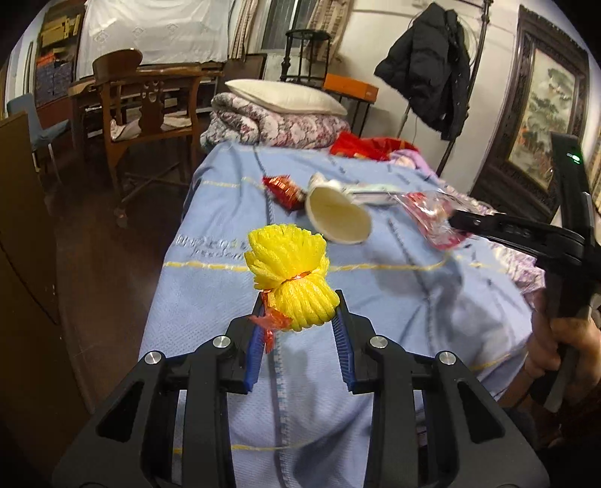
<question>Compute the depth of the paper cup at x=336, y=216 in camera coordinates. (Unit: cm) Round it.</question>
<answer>about 24 centimeters</answer>
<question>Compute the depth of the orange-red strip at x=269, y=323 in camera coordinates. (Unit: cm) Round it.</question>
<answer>about 9 centimeters</answer>
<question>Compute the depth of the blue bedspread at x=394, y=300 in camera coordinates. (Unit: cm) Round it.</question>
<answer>about 20 centimeters</answer>
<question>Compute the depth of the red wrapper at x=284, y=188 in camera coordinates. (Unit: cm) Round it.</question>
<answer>about 29 centimeters</answer>
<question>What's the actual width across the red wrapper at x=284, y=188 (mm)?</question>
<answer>about 35 millimeters</answer>
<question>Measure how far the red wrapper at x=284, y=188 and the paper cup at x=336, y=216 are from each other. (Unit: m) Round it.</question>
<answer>about 0.08 meters</answer>
